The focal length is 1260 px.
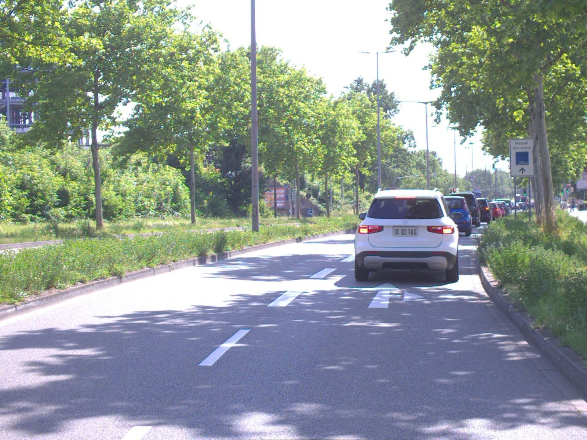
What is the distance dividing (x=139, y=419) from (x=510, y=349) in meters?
5.30

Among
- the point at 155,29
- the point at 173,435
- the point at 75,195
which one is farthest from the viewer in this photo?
the point at 75,195

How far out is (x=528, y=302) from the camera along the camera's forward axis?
15.6 m

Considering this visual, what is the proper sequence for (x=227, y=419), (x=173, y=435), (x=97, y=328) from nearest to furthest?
1. (x=173, y=435)
2. (x=227, y=419)
3. (x=97, y=328)

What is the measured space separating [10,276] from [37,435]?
8.63 meters

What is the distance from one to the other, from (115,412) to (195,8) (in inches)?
1776

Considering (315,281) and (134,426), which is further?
(315,281)

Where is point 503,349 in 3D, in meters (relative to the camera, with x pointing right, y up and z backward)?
(2.16, -1.32, -12.89)

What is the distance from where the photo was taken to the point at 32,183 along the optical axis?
75.0m

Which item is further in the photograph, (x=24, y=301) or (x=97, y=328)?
(x=24, y=301)

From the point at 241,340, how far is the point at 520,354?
2.98 m

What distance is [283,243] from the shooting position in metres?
37.7

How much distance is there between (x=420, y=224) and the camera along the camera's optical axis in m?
21.2

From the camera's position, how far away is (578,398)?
32.1 ft

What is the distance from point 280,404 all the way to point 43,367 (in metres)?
2.85

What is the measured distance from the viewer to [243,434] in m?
8.10

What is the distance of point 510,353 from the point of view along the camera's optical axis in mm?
12491

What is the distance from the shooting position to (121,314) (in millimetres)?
16266

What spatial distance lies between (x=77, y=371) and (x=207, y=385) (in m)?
1.48

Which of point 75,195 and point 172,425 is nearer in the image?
point 172,425

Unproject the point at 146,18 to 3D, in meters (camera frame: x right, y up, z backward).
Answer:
(-6.00, 8.15, -51.27)

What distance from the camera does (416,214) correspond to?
21274mm

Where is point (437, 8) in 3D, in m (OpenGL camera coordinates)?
(4.11, 5.97, -35.76)
